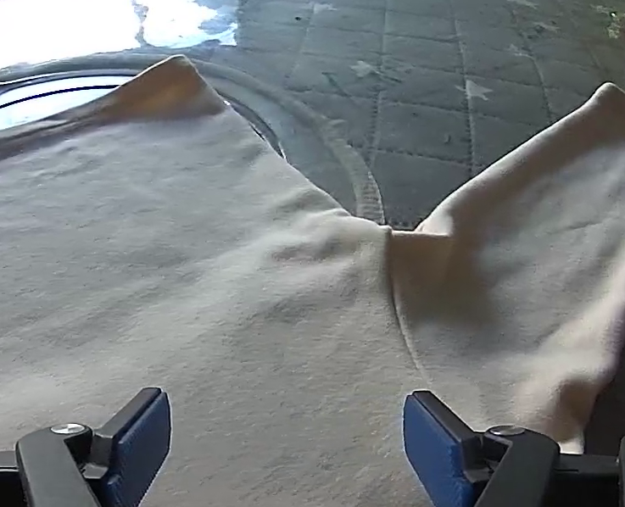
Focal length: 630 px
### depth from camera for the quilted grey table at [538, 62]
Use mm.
419mm

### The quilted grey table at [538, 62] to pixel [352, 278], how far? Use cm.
27.9cm

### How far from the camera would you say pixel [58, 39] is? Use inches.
17.0in

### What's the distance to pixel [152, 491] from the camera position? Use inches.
6.8in

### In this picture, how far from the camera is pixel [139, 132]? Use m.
0.327m

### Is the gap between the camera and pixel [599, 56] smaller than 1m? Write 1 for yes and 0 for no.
1

